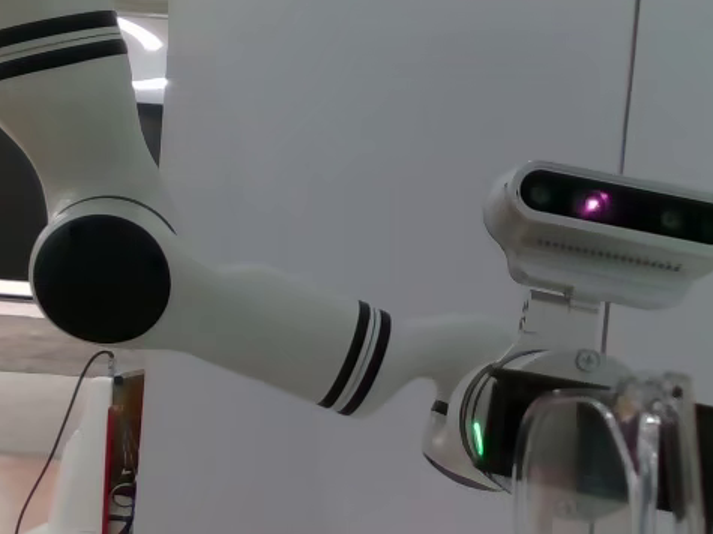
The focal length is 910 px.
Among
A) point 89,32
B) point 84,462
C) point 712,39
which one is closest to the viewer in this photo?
point 89,32

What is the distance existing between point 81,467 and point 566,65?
1428 millimetres

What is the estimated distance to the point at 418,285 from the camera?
2.354 feet

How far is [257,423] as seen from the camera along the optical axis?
734 mm

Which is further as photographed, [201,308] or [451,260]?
[451,260]

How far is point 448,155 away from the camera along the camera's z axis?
71.2 cm

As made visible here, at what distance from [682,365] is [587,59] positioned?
249 mm

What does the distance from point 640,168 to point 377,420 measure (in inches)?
11.24

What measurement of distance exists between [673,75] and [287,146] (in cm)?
30.3

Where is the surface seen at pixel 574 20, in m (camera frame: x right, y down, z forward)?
(0.168, -0.191, 0.702)

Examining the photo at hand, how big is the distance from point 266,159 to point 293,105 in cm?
4.8

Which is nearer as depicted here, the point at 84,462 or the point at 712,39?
the point at 712,39

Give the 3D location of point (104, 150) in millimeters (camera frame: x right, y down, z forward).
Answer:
(-114, -53, 414)

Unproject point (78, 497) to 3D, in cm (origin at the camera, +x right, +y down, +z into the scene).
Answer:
(-54.9, 45.7, 182.5)

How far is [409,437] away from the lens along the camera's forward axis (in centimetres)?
72.7

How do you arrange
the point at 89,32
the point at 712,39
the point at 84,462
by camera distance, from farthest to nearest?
the point at 84,462 > the point at 712,39 > the point at 89,32

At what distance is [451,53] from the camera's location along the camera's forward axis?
2.324ft

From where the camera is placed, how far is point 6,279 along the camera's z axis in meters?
3.964

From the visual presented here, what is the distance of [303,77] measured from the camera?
71.6 cm

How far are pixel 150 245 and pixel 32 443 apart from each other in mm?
3077

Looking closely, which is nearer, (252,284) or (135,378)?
(252,284)

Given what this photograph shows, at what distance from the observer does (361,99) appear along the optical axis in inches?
28.12

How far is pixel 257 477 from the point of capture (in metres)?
0.737
